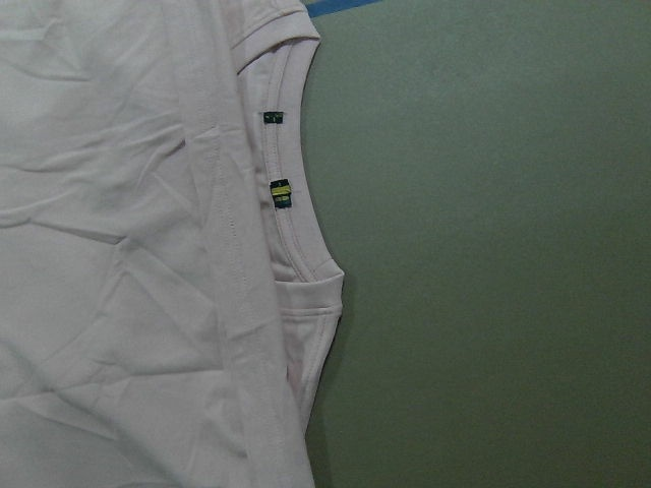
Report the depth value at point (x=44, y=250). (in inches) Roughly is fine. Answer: roughly 12 inches
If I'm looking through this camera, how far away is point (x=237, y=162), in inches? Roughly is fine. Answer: roughly 12 inches
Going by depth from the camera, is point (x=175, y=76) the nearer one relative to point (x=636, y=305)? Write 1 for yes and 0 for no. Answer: 0
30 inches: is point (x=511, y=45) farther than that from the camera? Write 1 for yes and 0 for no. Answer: 0
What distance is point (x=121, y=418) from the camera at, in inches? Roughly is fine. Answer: roughly 12 inches
